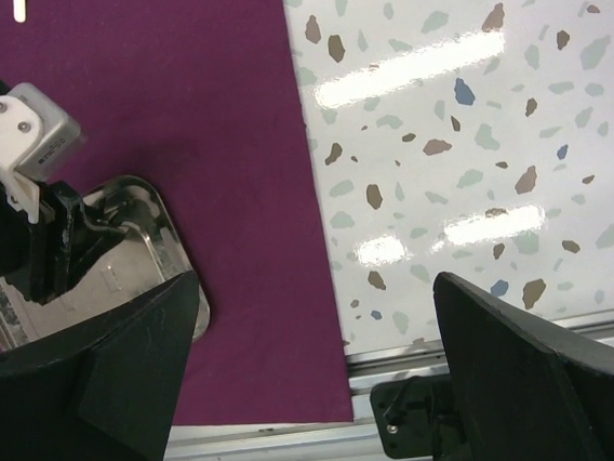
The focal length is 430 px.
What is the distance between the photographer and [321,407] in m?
0.392

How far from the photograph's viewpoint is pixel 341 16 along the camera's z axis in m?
0.324

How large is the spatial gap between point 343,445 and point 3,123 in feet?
1.195

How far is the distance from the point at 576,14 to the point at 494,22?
54 millimetres

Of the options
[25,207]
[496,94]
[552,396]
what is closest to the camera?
[552,396]

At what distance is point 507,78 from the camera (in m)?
0.306

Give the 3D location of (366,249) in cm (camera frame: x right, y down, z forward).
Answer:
(5.0, 1.6, 35.6)

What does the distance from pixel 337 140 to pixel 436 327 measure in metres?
0.177

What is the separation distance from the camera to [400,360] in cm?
36.9

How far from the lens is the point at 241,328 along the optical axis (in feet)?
1.296

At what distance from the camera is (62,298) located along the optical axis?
433 millimetres

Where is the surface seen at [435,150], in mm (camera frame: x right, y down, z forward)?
(100, -62, 328)

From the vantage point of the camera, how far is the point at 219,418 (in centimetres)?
41.9

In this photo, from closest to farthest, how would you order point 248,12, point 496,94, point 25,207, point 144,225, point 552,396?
point 552,396
point 25,207
point 496,94
point 248,12
point 144,225

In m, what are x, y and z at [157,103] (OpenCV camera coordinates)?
(-0.129, -0.110, 0.370)

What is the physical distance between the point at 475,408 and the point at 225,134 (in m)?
0.304

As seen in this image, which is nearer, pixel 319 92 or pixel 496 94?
pixel 496 94

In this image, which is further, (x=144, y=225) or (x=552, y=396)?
(x=144, y=225)

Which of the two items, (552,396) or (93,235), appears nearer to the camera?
(552,396)

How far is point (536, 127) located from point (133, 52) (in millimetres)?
332

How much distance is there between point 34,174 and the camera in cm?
24.9

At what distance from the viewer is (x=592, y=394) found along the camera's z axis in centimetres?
6.2

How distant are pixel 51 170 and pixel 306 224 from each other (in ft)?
0.616
